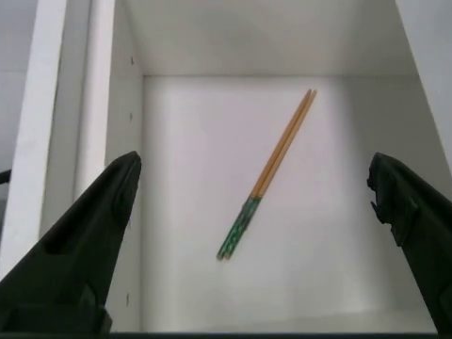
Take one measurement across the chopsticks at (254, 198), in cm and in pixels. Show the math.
True size ≈ 23.6 cm
Edge pixels: (221, 259), (313, 90)
Apparent size = √((313 - 221)² + (259 - 90)²) = 192 px
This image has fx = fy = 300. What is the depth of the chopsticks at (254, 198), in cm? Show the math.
Distance = focal length × true size / apparent size = 300 × 23.6 / 192 = 36.9 cm
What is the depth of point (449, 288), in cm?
7.6
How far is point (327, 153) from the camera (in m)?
0.36
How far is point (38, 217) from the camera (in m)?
0.15
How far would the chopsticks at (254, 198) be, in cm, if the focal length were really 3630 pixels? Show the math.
Distance = focal length × true size / apparent size = 3630 × 23.6 / 192 = 446.2 cm
